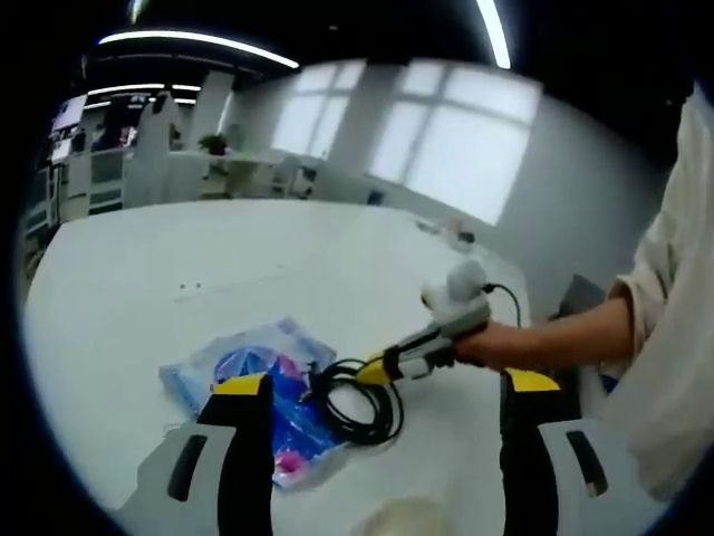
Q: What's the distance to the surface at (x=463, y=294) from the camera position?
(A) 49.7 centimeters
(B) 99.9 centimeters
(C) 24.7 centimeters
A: (C)
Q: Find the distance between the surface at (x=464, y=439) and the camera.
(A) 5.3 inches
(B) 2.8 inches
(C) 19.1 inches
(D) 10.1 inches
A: (D)
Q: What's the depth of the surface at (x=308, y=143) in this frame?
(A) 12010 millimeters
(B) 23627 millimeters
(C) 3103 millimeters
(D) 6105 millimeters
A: (C)
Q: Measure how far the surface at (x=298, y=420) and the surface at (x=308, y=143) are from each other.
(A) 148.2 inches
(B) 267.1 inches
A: (A)
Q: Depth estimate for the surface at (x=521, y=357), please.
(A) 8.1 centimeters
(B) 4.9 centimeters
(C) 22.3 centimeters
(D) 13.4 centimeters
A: (C)
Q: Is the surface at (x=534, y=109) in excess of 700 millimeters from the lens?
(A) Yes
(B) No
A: (A)
